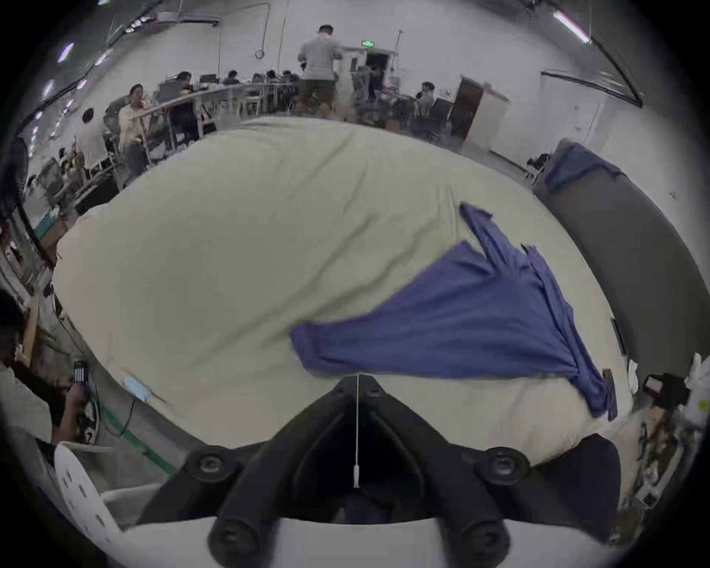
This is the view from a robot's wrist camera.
3D dist the point at column 349, row 230 to the point at column 298, row 345: 23 cm
the point at column 433, row 117 / the point at column 472, row 168 distance: 386 cm
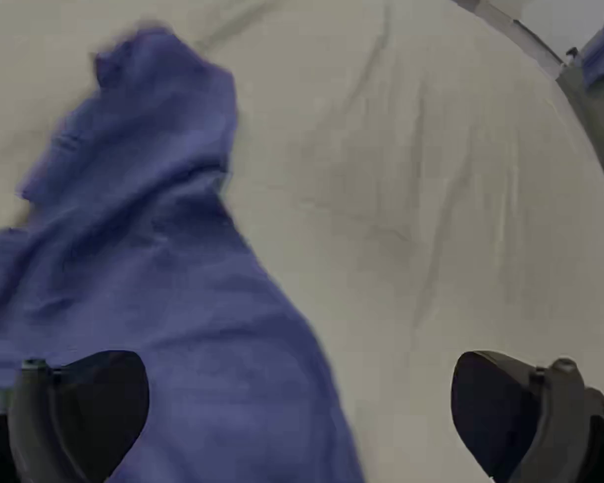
3D dist the point at column 393, row 316 to the point at column 449, row 5: 93 cm
the point at column 276, row 194 / the point at column 513, row 51 distance: 93 cm
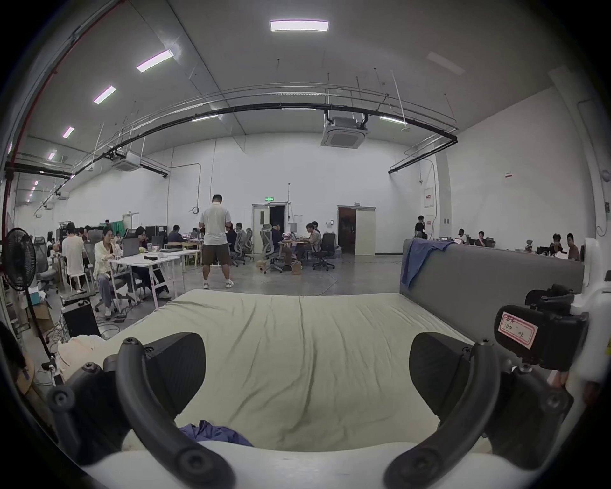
3D dist the point at column 425, row 197 to the point at column 334, row 227: 458 cm
the point at column 300, row 124 / the point at column 280, row 182 distance: 260 cm
